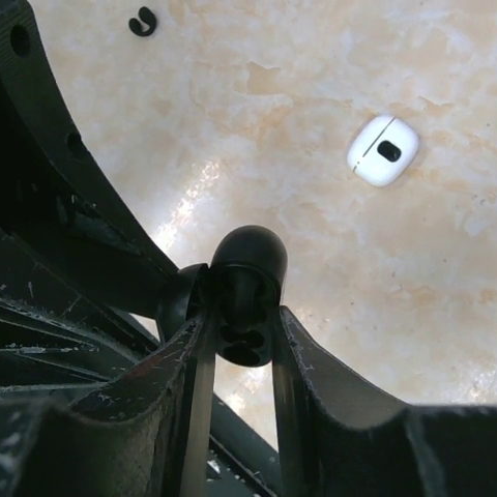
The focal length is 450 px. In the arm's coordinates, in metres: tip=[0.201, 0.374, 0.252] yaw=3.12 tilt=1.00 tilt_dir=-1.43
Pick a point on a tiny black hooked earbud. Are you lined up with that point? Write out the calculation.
Tiny black hooked earbud: at (152, 23)
Going straight down, the gripper lands at: (243, 313)
Offset right in the image ≈ -0.151 m
Offset up in the image ≈ 0.267 m
Image right, in the arm's axes = (cos(yaw), sin(yaw)) = (cos(3.12), sin(3.12)) = (-1.000, 0.022)
Image up, in the arm's axes = (-sin(yaw), cos(yaw)) = (-0.022, -1.000)
Move = offset right · image right + offset up · image up = -0.151 · (-1.000, 0.022) + 0.267 · (-0.022, -1.000) = (0.145, -0.270) m
New position = tip + move = (0.201, 0.374) + (0.145, -0.270) = (0.346, 0.104) m
Length of the move = √(0.145² + (-0.270)²) = 0.306 m
Lined up (within 0.02 m)? 0.306 ≥ 0.02, so no
